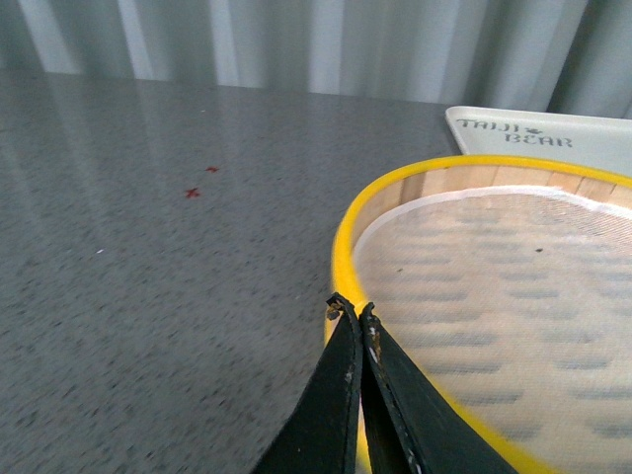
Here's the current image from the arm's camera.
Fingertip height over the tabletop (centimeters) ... 8.5
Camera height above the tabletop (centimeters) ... 15.9
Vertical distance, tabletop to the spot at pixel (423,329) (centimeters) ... 2.6
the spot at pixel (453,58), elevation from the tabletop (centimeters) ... 7.3
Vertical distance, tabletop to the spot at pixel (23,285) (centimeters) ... 0.0
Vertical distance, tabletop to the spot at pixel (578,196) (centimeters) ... 5.0
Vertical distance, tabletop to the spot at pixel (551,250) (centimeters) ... 2.9
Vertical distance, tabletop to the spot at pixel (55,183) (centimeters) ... 0.0
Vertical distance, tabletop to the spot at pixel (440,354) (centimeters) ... 2.4
